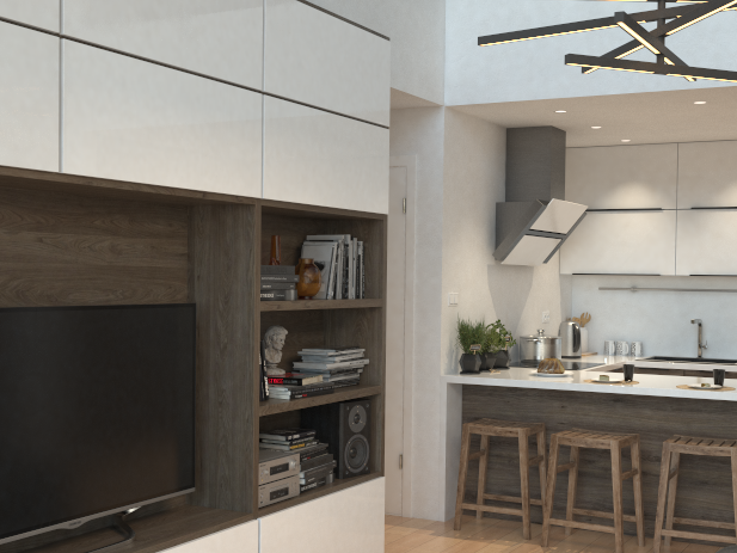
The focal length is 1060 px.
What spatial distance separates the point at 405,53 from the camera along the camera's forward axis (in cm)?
568

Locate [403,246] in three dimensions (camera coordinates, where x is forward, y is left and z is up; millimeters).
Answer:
(6232, -204, 175)

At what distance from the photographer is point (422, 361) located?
20.2 ft

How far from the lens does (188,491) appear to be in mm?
3860

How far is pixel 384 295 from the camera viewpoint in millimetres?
4804

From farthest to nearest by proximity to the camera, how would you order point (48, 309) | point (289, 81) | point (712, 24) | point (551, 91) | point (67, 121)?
point (551, 91), point (712, 24), point (289, 81), point (48, 309), point (67, 121)

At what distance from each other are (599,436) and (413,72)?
2187 millimetres

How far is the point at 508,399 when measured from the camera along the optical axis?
20.2 ft

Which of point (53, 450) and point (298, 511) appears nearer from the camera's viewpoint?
point (53, 450)

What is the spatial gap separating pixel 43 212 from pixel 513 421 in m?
3.45

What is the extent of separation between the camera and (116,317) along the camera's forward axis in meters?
3.54

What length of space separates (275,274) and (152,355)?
65cm

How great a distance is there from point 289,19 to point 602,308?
469 centimetres

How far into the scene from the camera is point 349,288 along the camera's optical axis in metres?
4.72

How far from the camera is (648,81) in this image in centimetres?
554

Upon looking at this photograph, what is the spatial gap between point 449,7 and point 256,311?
2.88 m

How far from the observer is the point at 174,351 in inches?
149

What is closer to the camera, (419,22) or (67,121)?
(67,121)

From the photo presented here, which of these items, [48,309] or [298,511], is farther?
[298,511]

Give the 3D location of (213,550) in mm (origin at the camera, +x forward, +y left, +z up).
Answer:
(3678, 541, -954)

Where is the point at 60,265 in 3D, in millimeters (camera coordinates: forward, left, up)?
(3500, 1009, 34)

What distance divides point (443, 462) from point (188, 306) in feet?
8.75

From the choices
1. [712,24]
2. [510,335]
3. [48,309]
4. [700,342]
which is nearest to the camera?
[48,309]
